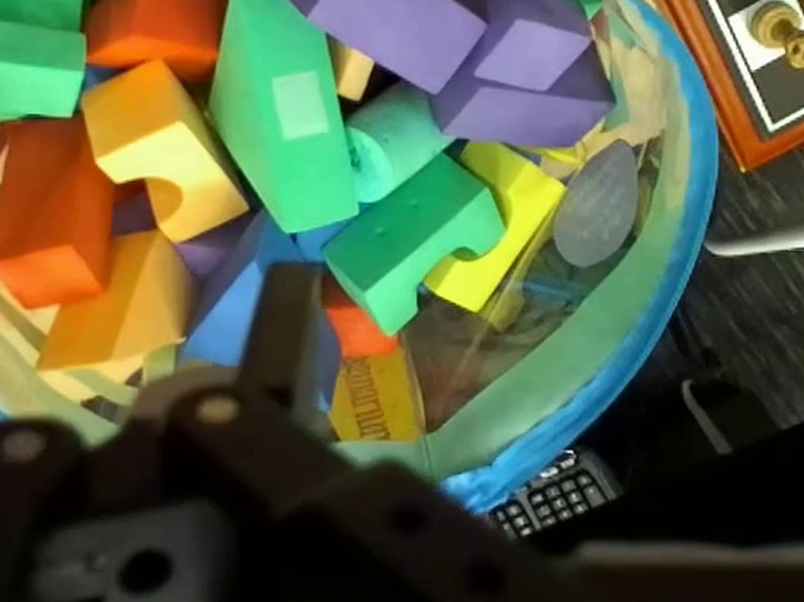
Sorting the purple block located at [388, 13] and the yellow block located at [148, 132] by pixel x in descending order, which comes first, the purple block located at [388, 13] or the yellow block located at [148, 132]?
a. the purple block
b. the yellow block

a. the purple block

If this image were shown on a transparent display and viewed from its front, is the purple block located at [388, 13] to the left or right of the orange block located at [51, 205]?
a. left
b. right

b. right

